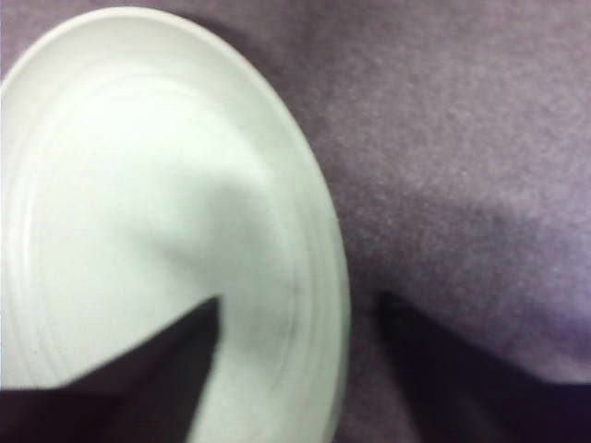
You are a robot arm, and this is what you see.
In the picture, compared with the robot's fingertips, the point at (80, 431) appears lower.
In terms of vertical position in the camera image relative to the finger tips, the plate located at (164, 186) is further up.
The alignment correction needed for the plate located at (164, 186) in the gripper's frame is 5 cm to the left and 3 cm up.
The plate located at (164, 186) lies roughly 7 cm from the fingertips.
